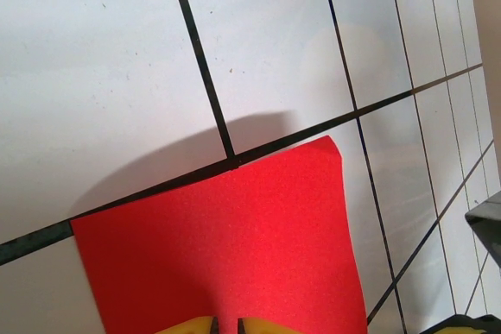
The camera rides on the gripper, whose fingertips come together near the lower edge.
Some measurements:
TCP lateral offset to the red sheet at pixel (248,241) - 0.7 centimetres right
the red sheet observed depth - 11.4 centimetres
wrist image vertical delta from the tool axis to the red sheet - 1.2 centimetres up
